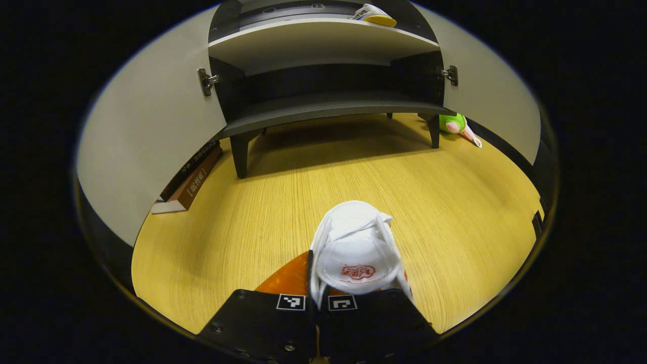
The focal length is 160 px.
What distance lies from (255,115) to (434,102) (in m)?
0.388

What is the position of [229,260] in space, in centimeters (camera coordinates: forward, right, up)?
(17.6, -13.1, -12.2)

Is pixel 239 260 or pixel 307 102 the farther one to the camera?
pixel 307 102

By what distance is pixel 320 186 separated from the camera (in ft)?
0.885

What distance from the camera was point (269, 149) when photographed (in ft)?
1.317

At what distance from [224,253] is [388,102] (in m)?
0.397

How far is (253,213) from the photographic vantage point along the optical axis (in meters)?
0.241

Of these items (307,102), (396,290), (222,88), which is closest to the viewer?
(396,290)

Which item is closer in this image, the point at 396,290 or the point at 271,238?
the point at 396,290

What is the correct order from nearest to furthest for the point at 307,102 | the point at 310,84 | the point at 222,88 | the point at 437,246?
1. the point at 437,246
2. the point at 222,88
3. the point at 307,102
4. the point at 310,84

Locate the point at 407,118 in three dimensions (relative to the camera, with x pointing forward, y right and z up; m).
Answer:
(0.492, 0.310, 0.275)

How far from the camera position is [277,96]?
406 millimetres

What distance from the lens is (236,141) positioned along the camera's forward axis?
266mm

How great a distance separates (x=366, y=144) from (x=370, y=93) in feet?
0.496

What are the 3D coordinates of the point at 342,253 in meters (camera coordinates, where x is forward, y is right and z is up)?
(0.128, 0.017, -0.069)

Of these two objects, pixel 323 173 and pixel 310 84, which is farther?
pixel 310 84

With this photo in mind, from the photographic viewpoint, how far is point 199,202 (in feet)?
0.898

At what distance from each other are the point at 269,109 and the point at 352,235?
0.296 metres

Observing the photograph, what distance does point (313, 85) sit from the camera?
1.319ft

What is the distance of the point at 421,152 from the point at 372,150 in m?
0.120

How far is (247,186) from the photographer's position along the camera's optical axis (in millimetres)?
296

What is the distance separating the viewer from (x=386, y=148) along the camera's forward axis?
1.109 ft

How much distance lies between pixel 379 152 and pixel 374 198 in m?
0.148
